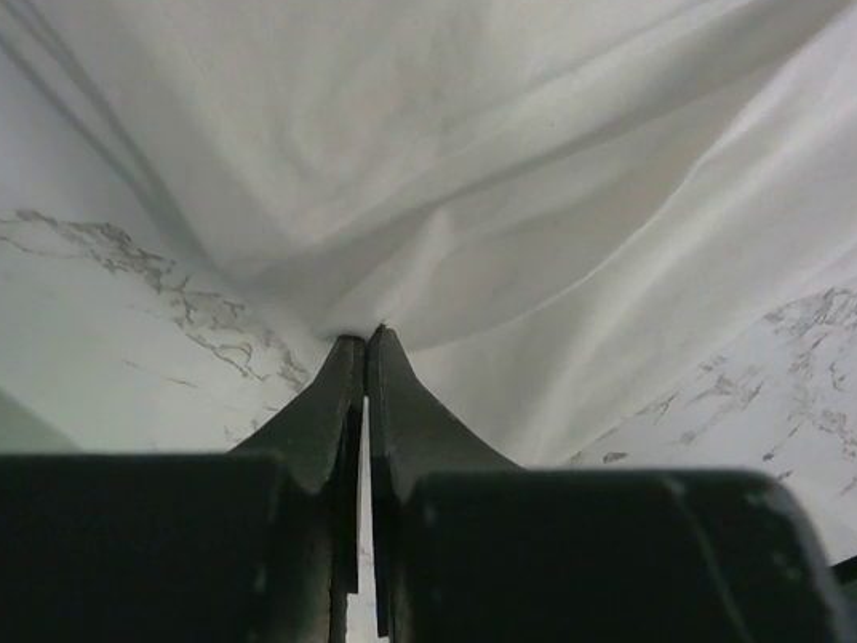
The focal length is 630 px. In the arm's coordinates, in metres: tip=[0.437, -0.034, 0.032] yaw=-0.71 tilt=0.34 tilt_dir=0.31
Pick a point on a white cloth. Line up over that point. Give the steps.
White cloth: at (541, 123)
Where the gripper would land: (355, 296)
Offset right in the picture: about 0.044 m
Offset up in the picture: about 0.043 m
Picture right, in the arm's axes = (cos(yaw), sin(yaw)) = (cos(-0.71), sin(-0.71)) = (0.758, -0.652)
Picture up, in the arm's axes = (-sin(yaw), cos(yaw)) = (0.652, 0.758)
Move = offset right * picture right + offset up * picture up = 0.044 * (0.758, -0.652) + 0.043 * (0.652, 0.758) = (0.061, 0.004) m
Target = tip + move = (0.437, -0.034) + (0.061, 0.004) = (0.498, -0.030) m
Length of the move = sqrt(0.061^2 + 0.004^2) = 0.061 m
Lined up already (within 0.02 m)? 0.061 >= 0.02, so no
